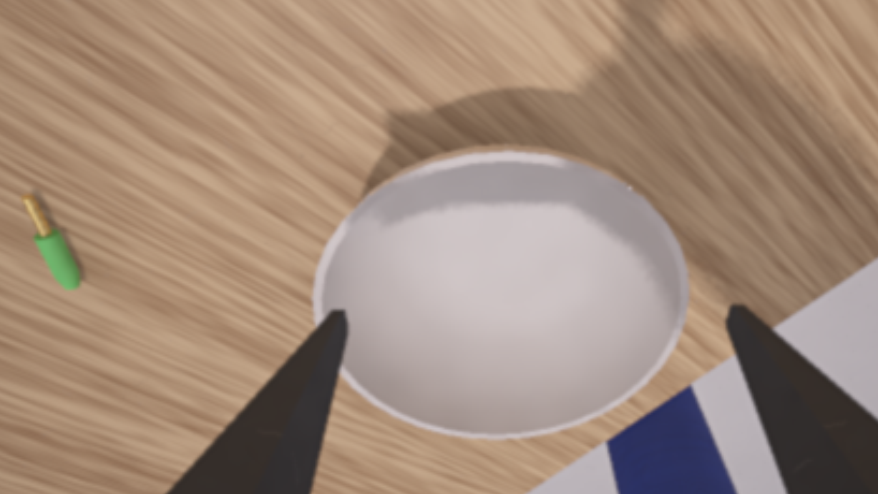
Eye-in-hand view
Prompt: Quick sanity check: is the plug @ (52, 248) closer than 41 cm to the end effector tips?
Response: yes

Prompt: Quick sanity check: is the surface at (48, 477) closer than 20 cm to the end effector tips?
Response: no

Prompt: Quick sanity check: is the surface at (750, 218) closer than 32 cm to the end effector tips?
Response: yes

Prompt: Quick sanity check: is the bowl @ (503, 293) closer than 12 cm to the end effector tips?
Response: yes

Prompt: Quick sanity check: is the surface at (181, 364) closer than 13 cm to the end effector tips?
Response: no

